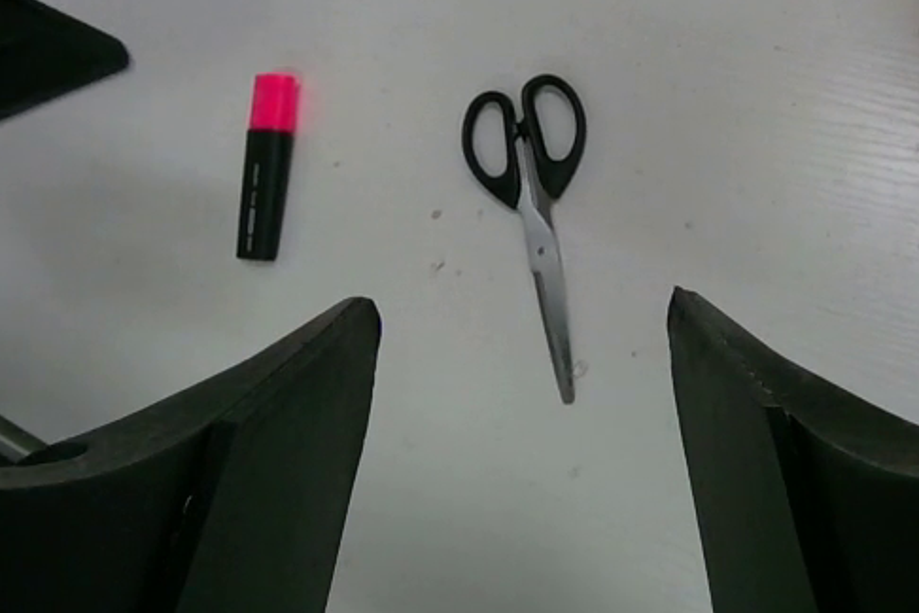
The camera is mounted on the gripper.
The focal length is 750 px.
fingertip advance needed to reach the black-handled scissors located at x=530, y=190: 16.3 centimetres
